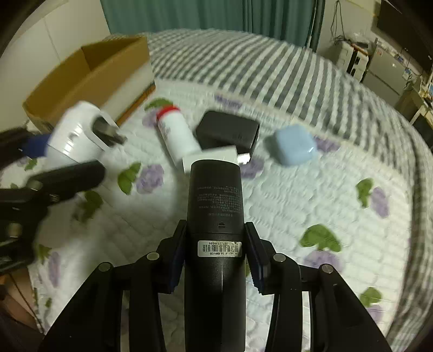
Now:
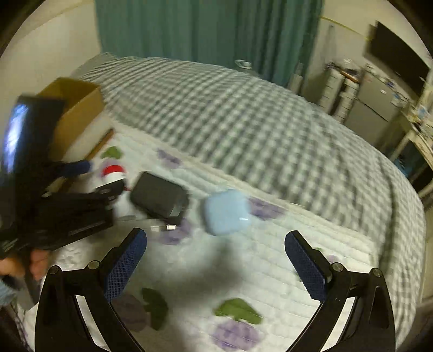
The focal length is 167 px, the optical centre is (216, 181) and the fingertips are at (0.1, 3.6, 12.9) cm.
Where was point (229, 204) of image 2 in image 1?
[299, 135]
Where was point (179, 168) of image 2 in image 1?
[241, 110]
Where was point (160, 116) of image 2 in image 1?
[207, 69]
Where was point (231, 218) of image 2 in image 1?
[303, 148]
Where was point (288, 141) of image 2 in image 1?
[330, 92]
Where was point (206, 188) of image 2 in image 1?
[270, 127]
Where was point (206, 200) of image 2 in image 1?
[277, 134]
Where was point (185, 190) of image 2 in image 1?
[258, 124]
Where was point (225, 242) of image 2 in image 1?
[296, 172]
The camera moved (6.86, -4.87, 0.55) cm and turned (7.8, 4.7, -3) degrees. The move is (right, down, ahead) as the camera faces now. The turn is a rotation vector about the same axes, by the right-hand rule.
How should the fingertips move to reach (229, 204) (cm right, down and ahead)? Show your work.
In image 1: (299, 135)
Lens distortion: too large to triangulate
Estimated depth ≈ 18.1 cm
Right of the camera = (x − centre x) × depth ÷ focal length = (229 − 216) × 18.1 ÷ 167 = 1.4 cm
Down from the camera = (y − centre y) × depth ÷ focal length = (204 − 181) × 18.1 ÷ 167 = 2.5 cm
From the fingertips = (right, down, depth) − fingertips = (1.4, 2.5, 18.1) − (0.1, 3.6, 12.9) = (1.3, -1.1, 5.2) cm
Between the fingers? no
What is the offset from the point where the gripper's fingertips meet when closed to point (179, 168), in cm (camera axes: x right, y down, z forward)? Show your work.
In image 1: (241, 110)
Lens distortion: small
Without the rotation = (241, 110) rotated by (-7.8, -4.7, 3) degrees = (229, 137)
Parallax in x = 229 − 179 = 50 px
Pixels from centre = 229 − 216 = 13 px
Depth = (focal length × move right − pixels from centre × move ahead) ÷ parallax = (167 × 6.86 − 13 × 0.55) ÷ 50 = (1145.62 − 7.15) ÷ 50 = 1138.47 ÷ 50 = 22.8 cm
Right of the camera = (x − centre x) × depth ÷ focal length = (179 − 216) × 22.8 ÷ 167 = -5.1 cm
Down from the camera = (y − centre y) × depth ÷ focal length = (168 − 181) × 22.8 ÷ 167 = -1.8 cm
From the fingertips = (right, down, depth) − fingertips = (-5.1, -1.8, 22.8) − (0.1, 3.6, 12.9) = (-5.2, -5.4, 9.9) cm
Between the fingers? no
